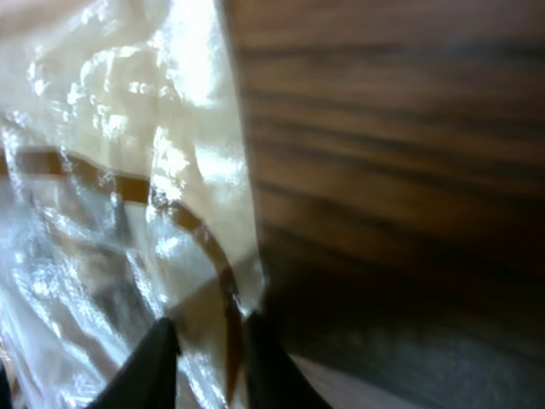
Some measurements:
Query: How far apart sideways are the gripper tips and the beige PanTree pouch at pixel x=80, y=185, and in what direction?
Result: left 1.6in
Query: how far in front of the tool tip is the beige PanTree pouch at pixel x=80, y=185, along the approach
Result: 1.0in
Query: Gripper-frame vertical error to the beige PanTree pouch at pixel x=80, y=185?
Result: up 1.2in
